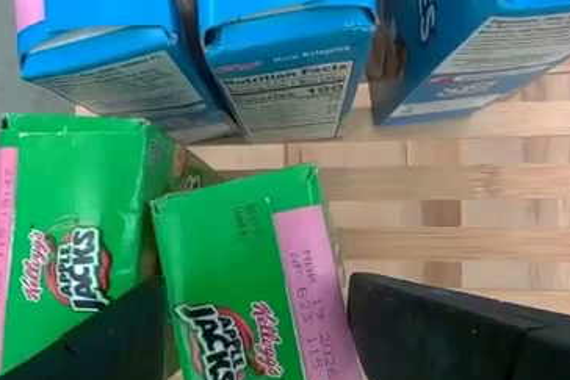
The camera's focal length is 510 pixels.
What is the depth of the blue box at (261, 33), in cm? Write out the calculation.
Actual span: about 3.9 cm
Endpoints: (201, 33), (371, 33)
Span in the image = 371 - 201 = 170 px
Distance from the camera = focal length * actual span / span in the image = 510 * 3.9 / 170 = 11.7 cm
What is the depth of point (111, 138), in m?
0.119
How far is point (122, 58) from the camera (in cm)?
12.4
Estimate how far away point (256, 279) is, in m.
0.110
